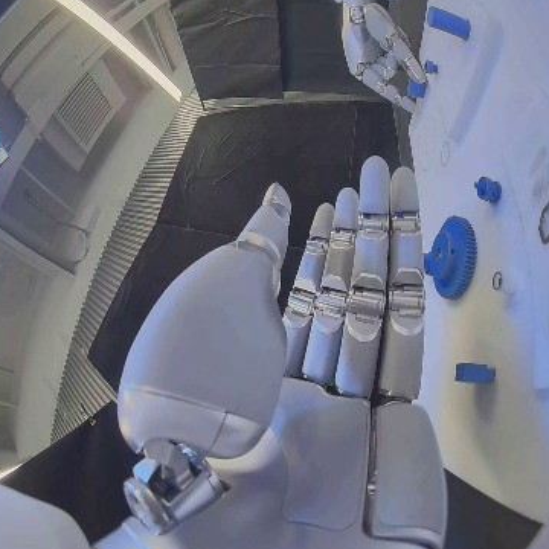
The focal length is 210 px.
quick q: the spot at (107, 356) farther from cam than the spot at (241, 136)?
no

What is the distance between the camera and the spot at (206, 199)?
97.3 cm

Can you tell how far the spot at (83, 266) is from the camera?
110.0 cm

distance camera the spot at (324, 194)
83.3 cm

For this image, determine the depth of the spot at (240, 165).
98.6 cm

